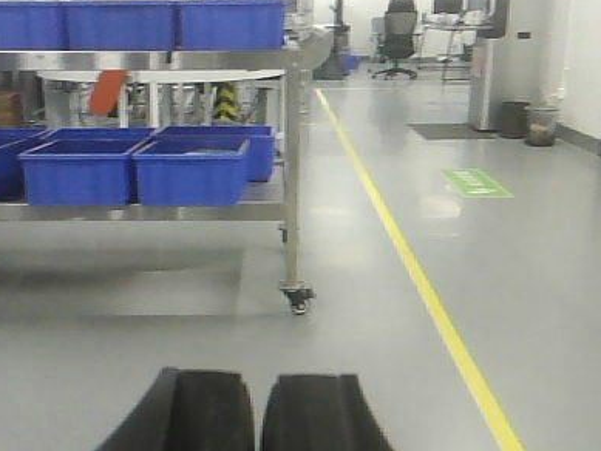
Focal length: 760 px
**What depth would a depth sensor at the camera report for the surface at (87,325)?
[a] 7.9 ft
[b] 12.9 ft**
a

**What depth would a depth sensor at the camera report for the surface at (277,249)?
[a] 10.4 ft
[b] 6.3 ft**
a

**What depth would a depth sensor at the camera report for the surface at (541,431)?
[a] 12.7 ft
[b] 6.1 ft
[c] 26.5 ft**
b

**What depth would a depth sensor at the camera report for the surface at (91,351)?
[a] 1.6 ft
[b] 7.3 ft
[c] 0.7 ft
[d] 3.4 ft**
b

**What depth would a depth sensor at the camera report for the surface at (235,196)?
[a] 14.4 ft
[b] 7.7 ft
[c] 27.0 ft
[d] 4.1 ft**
b

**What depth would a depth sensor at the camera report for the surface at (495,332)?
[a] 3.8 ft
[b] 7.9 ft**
b

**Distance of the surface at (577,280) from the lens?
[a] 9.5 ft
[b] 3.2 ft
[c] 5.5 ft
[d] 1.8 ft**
a

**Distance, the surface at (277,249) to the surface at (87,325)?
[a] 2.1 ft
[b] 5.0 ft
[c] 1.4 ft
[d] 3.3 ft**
d

